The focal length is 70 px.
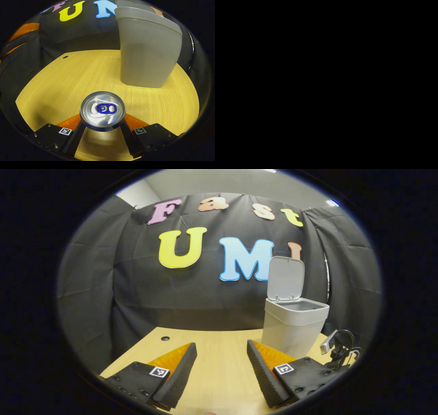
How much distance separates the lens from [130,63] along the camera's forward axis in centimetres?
17.0

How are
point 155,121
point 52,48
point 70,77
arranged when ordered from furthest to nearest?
point 52,48 > point 70,77 > point 155,121

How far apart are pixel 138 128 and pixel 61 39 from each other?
0.86 m

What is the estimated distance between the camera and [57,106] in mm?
169

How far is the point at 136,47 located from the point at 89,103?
0.514 feet

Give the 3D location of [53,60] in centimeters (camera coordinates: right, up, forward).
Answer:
(-63.5, 28.1, 63.4)

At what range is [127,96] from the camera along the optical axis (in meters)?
0.19

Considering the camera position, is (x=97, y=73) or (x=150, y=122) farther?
(x=97, y=73)

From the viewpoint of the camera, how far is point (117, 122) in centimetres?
8.5

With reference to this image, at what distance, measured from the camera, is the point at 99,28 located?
1.383 ft

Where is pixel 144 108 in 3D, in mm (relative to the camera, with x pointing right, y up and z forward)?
(99, -82, 154)

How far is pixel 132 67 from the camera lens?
0.576ft

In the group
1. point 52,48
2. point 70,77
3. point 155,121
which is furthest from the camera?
point 52,48

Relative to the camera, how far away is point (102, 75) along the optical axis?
269 millimetres

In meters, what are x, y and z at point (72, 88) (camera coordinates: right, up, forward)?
(-0.123, -0.031, 0.227)

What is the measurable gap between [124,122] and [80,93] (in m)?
0.16

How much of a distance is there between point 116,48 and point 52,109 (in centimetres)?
59.8

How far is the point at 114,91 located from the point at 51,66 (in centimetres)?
50.8

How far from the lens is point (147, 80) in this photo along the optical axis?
0.19 meters

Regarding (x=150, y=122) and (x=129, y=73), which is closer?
(x=150, y=122)

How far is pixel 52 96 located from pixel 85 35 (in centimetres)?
58.5

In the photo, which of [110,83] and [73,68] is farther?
[73,68]

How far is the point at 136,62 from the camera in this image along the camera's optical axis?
0.16 m
